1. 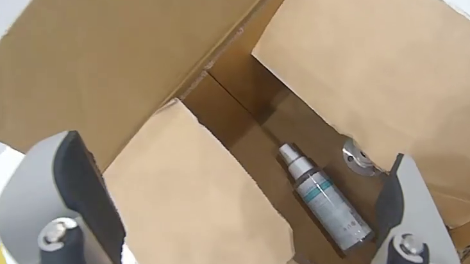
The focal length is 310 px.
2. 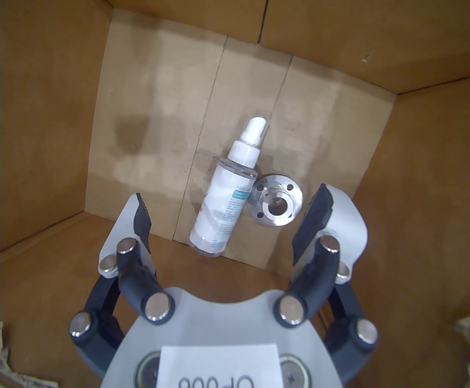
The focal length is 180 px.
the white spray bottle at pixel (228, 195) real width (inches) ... 1.4
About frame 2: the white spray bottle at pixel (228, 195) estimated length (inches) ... 5.1
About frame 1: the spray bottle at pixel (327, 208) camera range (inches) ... 12.8
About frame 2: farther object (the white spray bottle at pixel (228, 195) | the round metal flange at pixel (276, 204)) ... round metal flange
